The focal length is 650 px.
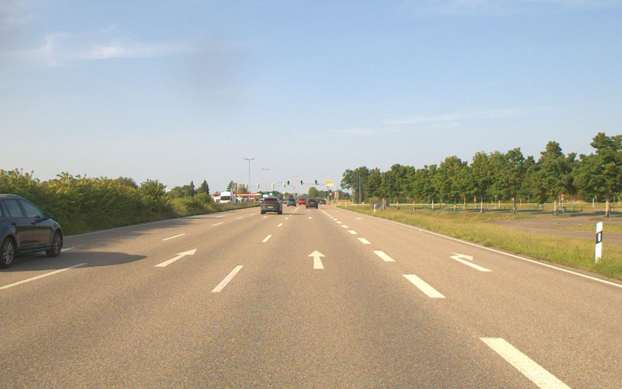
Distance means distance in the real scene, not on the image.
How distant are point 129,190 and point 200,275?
27002 mm

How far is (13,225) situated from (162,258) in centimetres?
369

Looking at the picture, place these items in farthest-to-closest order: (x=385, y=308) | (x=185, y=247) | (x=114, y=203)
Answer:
(x=114, y=203) > (x=185, y=247) > (x=385, y=308)

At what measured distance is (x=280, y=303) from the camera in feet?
30.9

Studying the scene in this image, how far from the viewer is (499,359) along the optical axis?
6.32 metres

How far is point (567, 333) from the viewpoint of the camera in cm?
757

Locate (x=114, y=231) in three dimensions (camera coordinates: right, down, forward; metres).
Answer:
(-8.38, 1.50, 27.83)

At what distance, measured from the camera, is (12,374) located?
565 centimetres

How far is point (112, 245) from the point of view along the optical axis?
20.3m

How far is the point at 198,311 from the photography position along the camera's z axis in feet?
29.0

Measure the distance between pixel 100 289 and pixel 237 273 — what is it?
121 inches

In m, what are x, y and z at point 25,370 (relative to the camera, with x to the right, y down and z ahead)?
(-2.51, 1.47, 5.75)

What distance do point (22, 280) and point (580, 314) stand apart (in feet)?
30.7

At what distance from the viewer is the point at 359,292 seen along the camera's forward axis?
1066cm

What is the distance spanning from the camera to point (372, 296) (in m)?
10.3

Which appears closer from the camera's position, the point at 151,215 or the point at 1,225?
the point at 1,225

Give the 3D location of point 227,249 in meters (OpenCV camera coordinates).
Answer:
(-2.44, 1.53, 18.92)

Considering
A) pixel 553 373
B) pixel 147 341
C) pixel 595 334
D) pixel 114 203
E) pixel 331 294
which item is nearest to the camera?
pixel 553 373

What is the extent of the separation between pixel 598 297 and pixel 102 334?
7.63 metres

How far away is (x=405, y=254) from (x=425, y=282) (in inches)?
239

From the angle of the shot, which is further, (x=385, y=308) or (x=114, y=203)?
(x=114, y=203)

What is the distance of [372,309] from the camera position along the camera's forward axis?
9067 mm

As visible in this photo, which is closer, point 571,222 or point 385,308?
point 385,308
